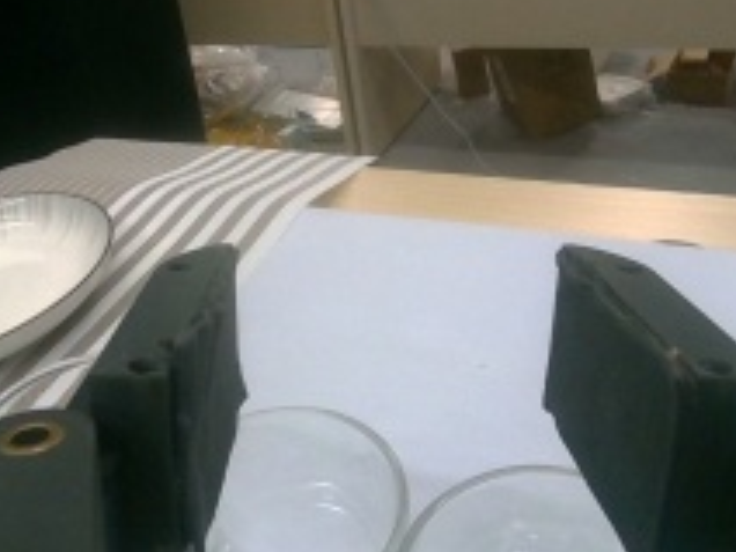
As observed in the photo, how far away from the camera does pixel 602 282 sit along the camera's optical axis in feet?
0.302

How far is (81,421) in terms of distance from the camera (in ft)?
0.223

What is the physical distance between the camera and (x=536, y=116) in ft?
6.565

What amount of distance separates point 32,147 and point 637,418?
149.3cm

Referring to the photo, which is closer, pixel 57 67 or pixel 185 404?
pixel 185 404

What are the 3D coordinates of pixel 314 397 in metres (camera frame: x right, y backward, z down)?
(-0.026, -0.358, 0.057)

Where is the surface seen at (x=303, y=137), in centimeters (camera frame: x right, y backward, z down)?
(-17.9, -206.7, -38.4)

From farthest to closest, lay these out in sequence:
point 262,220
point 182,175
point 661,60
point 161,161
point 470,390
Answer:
point 661,60 → point 161,161 → point 182,175 → point 262,220 → point 470,390

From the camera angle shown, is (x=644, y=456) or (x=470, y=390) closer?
(x=644, y=456)

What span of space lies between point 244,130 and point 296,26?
0.400 m

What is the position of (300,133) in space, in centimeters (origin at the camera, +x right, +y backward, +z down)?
(-19.0, -208.3, -39.7)

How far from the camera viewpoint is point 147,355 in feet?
0.241

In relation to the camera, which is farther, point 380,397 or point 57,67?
point 57,67

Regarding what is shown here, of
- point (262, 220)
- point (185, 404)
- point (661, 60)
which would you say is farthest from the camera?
point (661, 60)

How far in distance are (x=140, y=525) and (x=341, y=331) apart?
32.2 centimetres

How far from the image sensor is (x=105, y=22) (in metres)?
1.462

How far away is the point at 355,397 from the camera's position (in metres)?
0.355

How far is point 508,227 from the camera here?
49.4 cm

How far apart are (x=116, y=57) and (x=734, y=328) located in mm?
1411

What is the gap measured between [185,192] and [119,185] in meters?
0.061

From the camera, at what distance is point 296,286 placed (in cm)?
43.4

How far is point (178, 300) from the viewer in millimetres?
86

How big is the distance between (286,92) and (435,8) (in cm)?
75.9
